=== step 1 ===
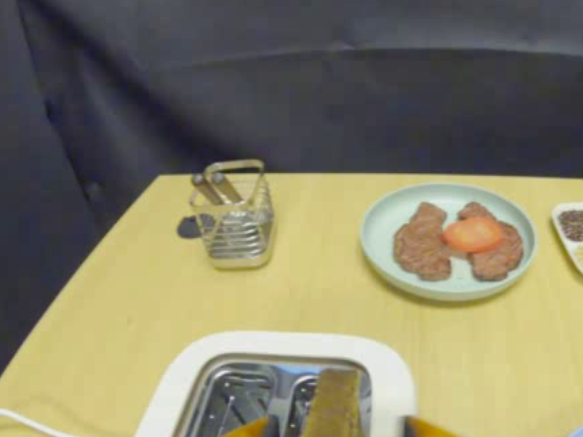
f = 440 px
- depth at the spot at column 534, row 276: 42 centimeters
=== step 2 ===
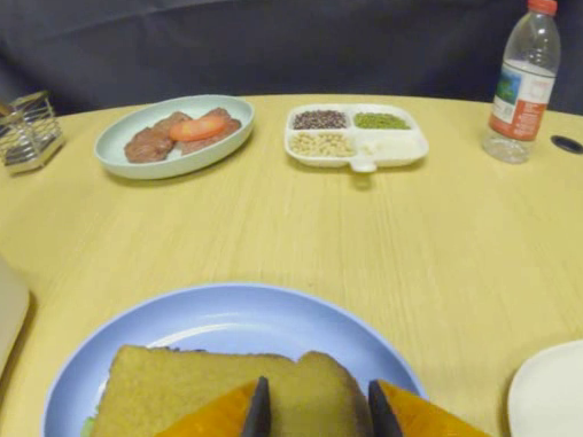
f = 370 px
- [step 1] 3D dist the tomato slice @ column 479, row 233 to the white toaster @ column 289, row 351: 34 centimeters
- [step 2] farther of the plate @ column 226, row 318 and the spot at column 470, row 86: The spot at column 470, row 86
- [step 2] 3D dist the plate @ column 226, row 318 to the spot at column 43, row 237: 25 centimeters
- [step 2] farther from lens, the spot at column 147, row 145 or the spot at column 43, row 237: The spot at column 147, row 145
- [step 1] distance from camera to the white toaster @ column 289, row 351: 20 centimeters
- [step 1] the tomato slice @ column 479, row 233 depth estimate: 45 centimeters
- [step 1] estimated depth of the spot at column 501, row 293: 41 centimeters
